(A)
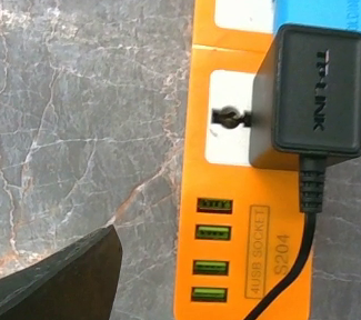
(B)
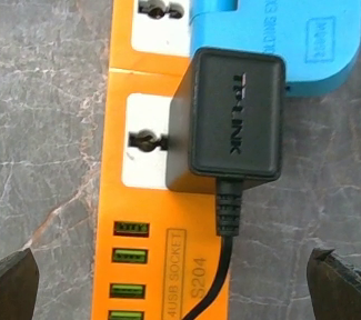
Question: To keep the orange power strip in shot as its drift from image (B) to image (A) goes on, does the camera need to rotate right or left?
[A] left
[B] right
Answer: B

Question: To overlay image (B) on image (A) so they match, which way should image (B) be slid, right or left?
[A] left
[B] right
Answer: B

